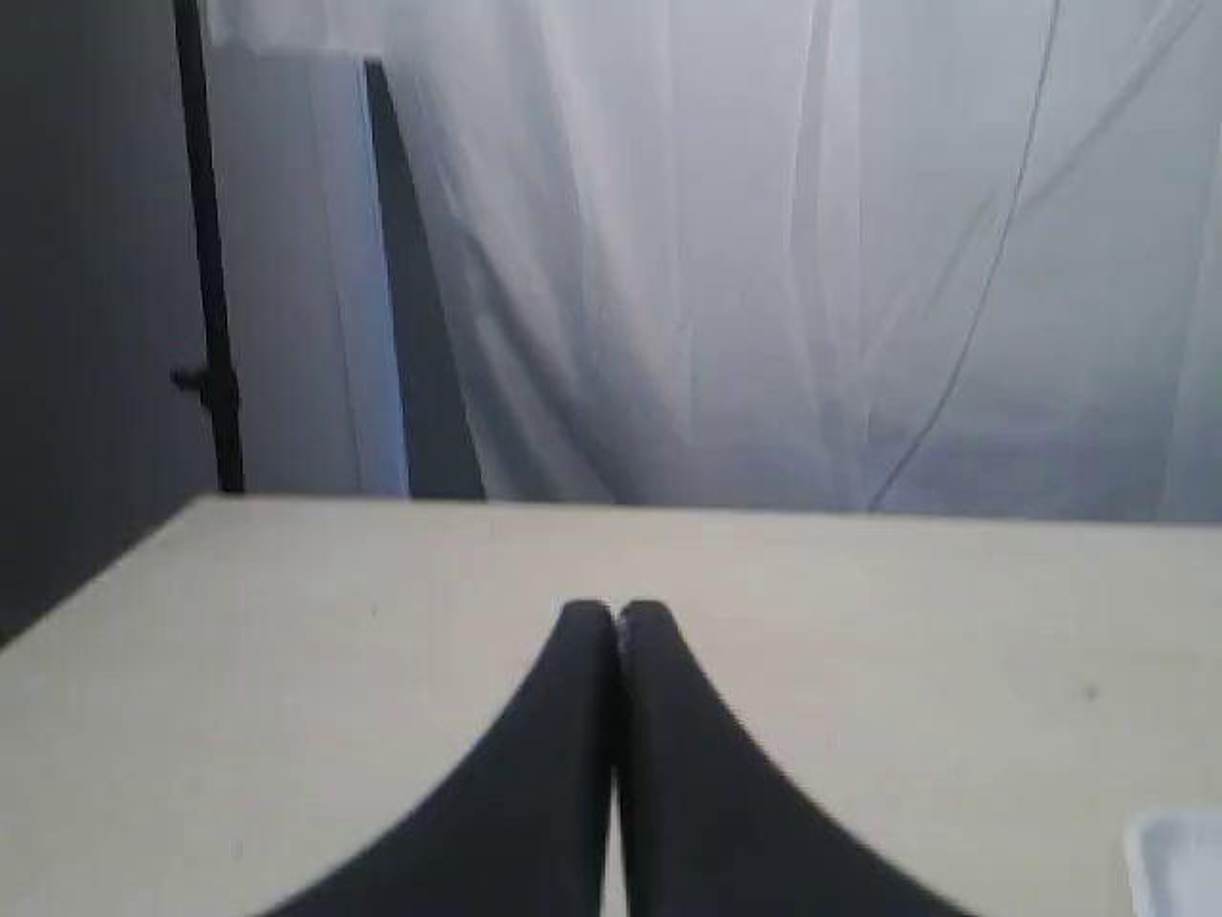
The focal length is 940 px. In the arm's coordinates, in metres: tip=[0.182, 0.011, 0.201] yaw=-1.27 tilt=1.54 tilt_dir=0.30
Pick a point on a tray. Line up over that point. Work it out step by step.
Tray: pixel (1182, 853)
Spot straight below the gripper: below the picture
Offset right in the picture ≈ 0.228 m
Offset up in the picture ≈ 0.189 m
Picture right, in the arm's axes = (cos(yaw), sin(yaw)) = (cos(-1.27), sin(-1.27)) = (0.296, -0.955)
Picture up, in the arm's axes = (-sin(yaw), cos(yaw)) = (0.955, 0.296)
Move = offset right × picture right + offset up × picture up = 0.228 × (0.296, -0.955) + 0.189 × (0.955, 0.296) = (0.248, -0.162) m
Target = tip + move = (0.182, 0.011) + (0.248, -0.162) = (0.430, -0.151) m
Length of the move = √(0.248² + (-0.162)²) = 0.296 m
Lined up to begin with (within 0.02 m)? 0.296 ≥ 0.02, so no
